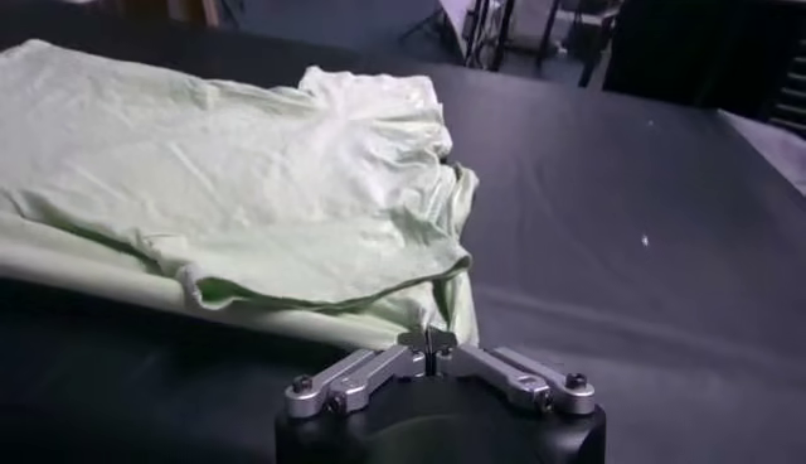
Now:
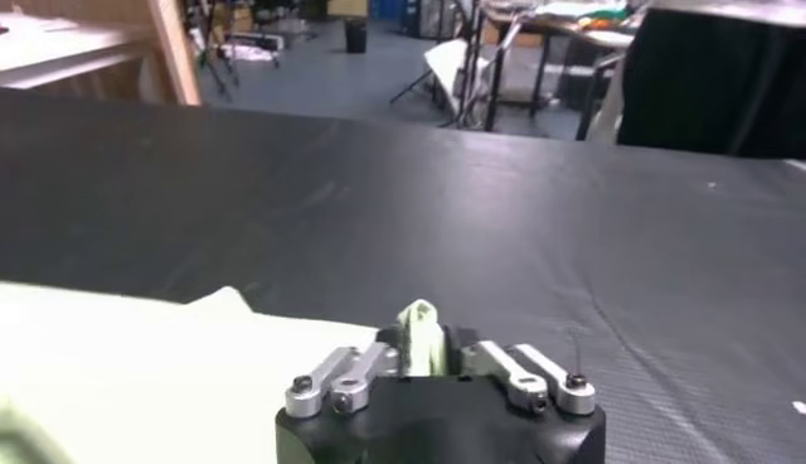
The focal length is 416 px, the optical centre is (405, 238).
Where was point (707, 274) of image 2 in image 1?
[624, 176]
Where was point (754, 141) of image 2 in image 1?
[714, 95]
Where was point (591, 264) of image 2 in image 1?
[547, 164]
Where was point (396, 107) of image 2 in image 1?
[403, 45]
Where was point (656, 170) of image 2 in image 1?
[614, 109]
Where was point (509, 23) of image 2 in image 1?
out of view
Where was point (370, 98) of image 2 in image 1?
[379, 34]
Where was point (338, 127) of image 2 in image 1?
[367, 58]
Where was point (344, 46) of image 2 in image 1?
out of view
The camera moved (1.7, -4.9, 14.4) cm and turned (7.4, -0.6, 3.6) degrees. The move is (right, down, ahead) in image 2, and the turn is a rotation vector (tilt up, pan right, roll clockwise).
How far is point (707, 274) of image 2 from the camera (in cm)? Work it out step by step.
Same point in image 1: (624, 176)
Lens distortion: small
Without the rotation = (624, 176) rotated by (-7.4, 0.6, -3.6) degrees = (624, 216)
Disparity in x = 624 - 707 = -83 px
Pixels from centre = 624 - 405 = 219 px
Depth = (focal length · move right - pixels from centre · move ahead) / disparity = (416 · 1.7 - 219 · 14.4) / (-83) = (707.2 - 3153.6) / (-83) = -2446.4 / (-83) = 29.5 cm
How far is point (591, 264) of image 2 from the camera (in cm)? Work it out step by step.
Same point in image 1: (547, 164)
Lens distortion: small
Without the rotation = (547, 164) rotated by (-7.4, 0.6, -3.6) degrees = (546, 210)
Disparity in y = 210 - 264 = -54 px
Pixels from centre = 210 - 238 = -28 px
Depth = (focal length · move down - pixels from centre · move ahead) / disparity = (416 · (-4.9) - (-28) · 14.4) / (-54) = (-2038.4 - (-403.2)) / (-54) = -1635.2 / (-54) = 30.3 cm
